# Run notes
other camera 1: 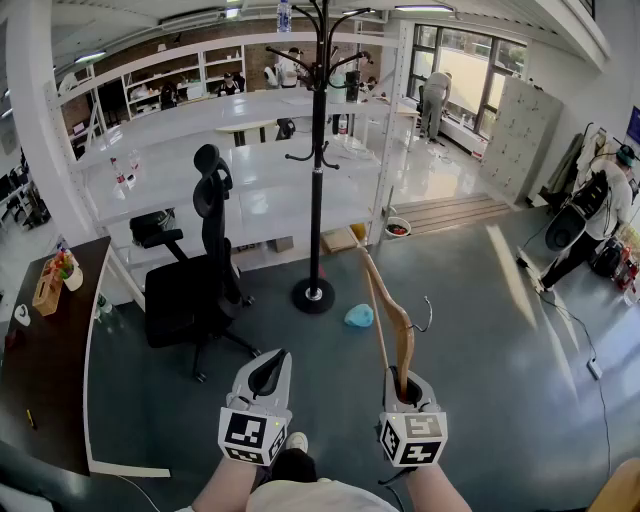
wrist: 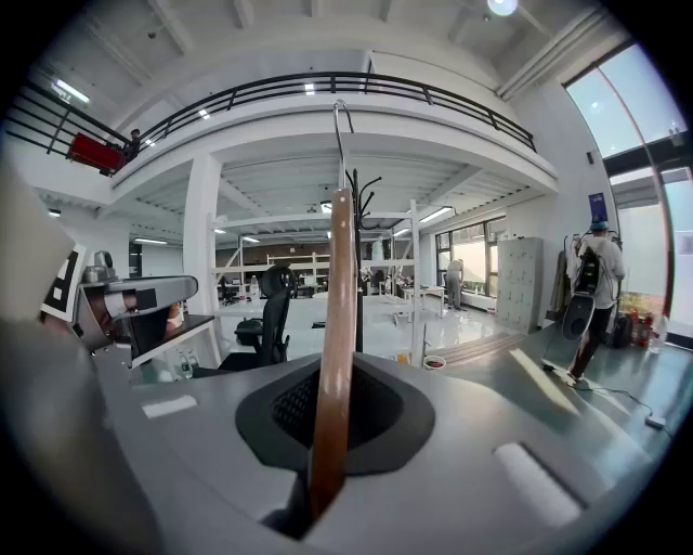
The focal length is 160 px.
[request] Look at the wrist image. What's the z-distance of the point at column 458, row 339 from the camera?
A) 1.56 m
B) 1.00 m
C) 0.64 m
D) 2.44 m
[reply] D)
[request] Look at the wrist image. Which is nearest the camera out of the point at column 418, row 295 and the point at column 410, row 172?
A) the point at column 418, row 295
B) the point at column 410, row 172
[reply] A)
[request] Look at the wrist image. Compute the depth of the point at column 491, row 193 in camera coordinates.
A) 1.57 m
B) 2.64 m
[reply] B)
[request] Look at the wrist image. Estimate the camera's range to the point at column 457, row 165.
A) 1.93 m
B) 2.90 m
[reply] A)
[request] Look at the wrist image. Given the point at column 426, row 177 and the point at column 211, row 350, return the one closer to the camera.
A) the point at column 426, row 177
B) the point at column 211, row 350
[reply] B)
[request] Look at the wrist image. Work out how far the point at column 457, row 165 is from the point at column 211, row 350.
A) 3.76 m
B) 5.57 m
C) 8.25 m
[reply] A)
